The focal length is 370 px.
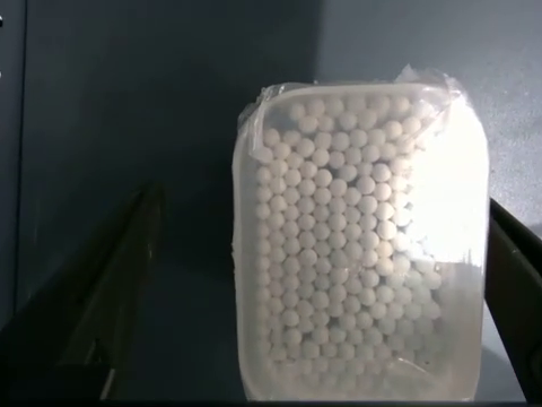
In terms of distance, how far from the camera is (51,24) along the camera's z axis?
0.187m

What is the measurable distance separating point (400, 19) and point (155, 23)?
11.3 cm

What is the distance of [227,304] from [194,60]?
0.119 metres

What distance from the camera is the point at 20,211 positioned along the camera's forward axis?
0.194 meters

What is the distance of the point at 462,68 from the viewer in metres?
0.156

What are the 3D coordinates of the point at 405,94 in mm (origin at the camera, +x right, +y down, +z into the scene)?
(33, -26, 90)

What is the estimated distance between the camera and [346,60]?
0.161 m

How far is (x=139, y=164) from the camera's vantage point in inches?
7.36

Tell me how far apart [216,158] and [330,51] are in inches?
2.81

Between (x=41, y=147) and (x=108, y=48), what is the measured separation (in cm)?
6.0

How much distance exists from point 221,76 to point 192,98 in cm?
1.8

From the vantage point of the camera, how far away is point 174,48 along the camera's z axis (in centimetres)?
17.9

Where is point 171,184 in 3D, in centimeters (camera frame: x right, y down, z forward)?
(-4.9, -0.9, 18.5)

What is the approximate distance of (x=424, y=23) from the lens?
153 mm

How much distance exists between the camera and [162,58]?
181 millimetres

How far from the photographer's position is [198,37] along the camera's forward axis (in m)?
0.177

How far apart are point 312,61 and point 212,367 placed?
6.17 inches

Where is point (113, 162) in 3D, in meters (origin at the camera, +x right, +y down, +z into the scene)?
(-0.079, -0.021, 0.188)
